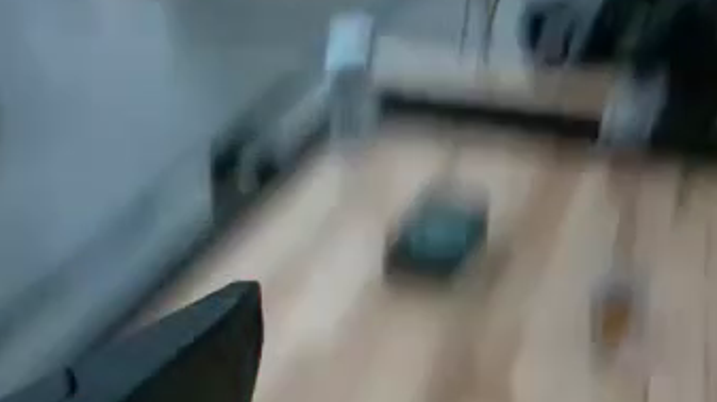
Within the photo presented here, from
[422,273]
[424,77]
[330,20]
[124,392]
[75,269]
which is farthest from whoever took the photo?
[330,20]

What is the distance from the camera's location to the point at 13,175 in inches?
100.35

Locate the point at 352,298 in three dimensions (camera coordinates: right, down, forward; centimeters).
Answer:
(-0.3, 7.5, 53.7)

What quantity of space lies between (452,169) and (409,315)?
209 mm

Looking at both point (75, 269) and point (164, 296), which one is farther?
point (75, 269)

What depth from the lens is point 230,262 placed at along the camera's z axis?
0.59m

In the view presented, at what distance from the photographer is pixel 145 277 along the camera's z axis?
1.830 ft

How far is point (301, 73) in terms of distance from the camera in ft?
10.08

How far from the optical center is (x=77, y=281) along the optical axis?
2011mm

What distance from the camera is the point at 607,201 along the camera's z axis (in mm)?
606

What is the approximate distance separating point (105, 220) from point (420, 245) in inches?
75.24

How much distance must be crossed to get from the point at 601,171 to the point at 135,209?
1898 millimetres

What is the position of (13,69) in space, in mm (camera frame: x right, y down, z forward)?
(-1590, -618, 3383)

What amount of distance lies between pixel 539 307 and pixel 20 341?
167.6cm

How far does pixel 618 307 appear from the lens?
490mm

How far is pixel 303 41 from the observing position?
3392mm

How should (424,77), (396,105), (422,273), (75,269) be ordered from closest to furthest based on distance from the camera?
1. (422,273)
2. (396,105)
3. (424,77)
4. (75,269)

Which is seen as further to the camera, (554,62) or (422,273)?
(422,273)

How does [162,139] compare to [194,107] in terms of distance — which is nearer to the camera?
[162,139]

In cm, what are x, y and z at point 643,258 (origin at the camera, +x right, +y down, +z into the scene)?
(23.2, 4.7, 53.7)

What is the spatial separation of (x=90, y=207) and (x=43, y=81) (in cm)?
120.3

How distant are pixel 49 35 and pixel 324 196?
3535 millimetres

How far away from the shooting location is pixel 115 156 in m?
2.60
